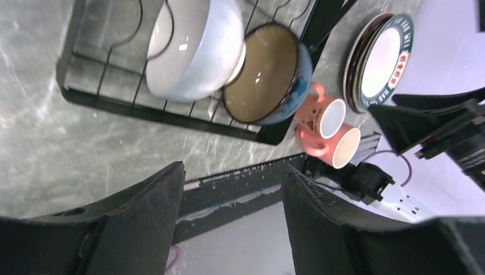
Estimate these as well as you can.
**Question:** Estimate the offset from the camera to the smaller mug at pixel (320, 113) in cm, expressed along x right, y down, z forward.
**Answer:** (12.5, -4.1, 39.3)

